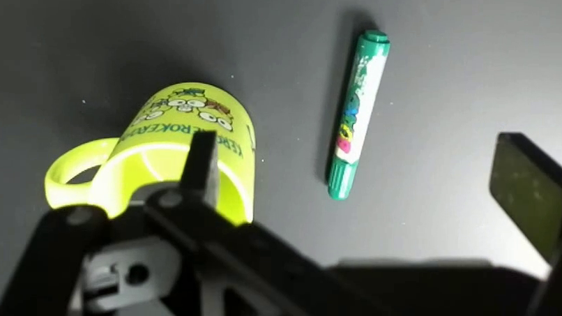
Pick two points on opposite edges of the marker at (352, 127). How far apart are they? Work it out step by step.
Real size ≈ 11.9 cm
Opposite edges: (335, 199), (377, 30)
Size in pixels = √((377 - 335)² + (199 - 30)²) = 174 px
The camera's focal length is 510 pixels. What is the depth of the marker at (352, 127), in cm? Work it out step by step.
Distance from the camera = focal length · real size / size in pixels = 510 · 11.9 / 174 = 34.9 cm
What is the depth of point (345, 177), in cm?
34.3
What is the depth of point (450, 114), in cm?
34.5
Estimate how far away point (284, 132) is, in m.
0.353
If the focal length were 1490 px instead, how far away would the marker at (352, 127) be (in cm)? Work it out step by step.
Distance from the camera = focal length · real size / size in pixels = 1490 · 11.9 / 174 = 101.9 cm
